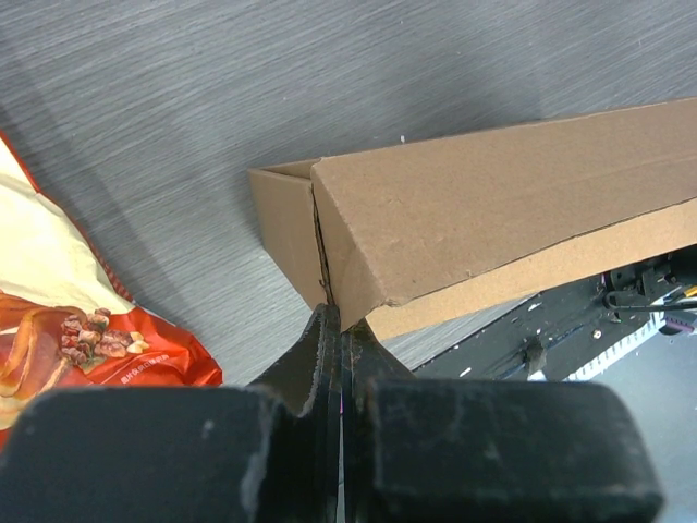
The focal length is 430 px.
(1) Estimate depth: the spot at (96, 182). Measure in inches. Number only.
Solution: 10.7
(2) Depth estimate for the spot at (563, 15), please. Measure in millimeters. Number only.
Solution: 360
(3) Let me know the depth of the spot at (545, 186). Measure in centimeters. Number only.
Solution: 15.7
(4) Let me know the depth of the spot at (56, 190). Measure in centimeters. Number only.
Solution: 26.6
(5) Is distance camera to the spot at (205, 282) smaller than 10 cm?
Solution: no
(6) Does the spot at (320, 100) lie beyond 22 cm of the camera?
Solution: yes
